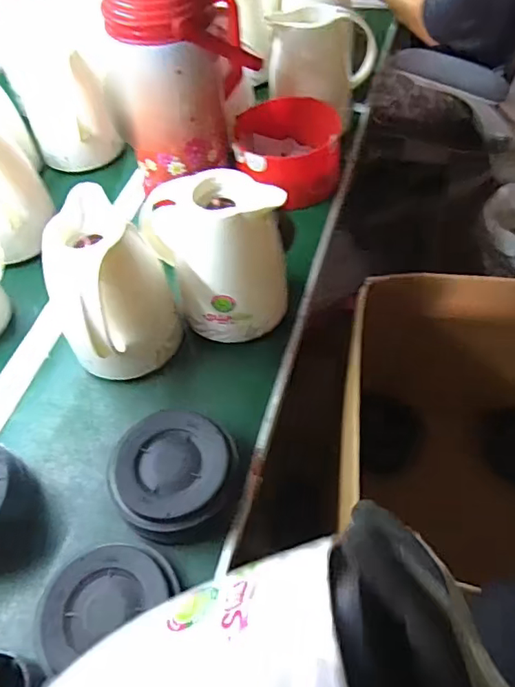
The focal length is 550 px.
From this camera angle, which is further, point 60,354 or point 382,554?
point 60,354

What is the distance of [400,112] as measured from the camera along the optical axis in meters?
1.364

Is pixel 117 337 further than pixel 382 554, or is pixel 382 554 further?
pixel 117 337

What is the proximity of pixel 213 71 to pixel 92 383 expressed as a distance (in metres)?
0.477

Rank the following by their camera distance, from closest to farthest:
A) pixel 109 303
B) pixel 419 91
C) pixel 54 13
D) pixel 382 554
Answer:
1. pixel 382 554
2. pixel 109 303
3. pixel 54 13
4. pixel 419 91

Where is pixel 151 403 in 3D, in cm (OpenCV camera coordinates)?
(-13.4, 7.6, 69.8)

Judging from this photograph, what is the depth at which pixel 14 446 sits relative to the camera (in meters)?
0.637

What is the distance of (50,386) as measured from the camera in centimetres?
68.7

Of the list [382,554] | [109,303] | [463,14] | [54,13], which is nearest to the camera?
[382,554]

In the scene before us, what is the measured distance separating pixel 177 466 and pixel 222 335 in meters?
0.189

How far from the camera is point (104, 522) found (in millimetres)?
592

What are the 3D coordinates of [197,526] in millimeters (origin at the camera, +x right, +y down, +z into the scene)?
(-62, 189, 568)

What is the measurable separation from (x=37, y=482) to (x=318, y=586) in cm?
43.2

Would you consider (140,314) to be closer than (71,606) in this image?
No

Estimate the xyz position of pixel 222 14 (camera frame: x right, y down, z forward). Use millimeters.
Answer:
(-51, -470, 787)

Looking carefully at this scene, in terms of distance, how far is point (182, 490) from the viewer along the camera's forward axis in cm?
57.3

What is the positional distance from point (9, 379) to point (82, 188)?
0.860 ft

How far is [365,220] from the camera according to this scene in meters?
1.441

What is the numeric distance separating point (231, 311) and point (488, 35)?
0.975m

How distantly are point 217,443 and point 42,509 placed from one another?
19.6 cm

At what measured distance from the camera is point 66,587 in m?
0.522

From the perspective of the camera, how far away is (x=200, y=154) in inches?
32.98

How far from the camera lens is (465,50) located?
4.028ft
